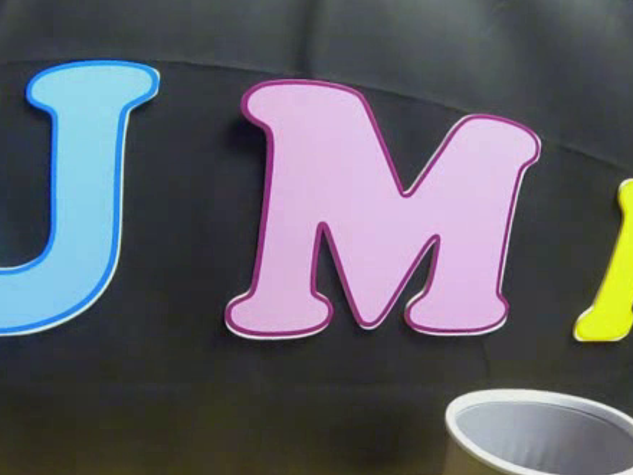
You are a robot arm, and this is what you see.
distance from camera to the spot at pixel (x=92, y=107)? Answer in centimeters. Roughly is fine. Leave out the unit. 41
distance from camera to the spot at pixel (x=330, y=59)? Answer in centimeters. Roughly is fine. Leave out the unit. 48
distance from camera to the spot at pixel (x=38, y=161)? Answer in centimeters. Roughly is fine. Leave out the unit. 41
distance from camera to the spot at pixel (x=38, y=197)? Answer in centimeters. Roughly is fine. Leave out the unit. 41
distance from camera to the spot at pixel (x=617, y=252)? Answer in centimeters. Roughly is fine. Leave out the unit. 62
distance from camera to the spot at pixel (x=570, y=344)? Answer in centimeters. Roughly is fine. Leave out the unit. 62
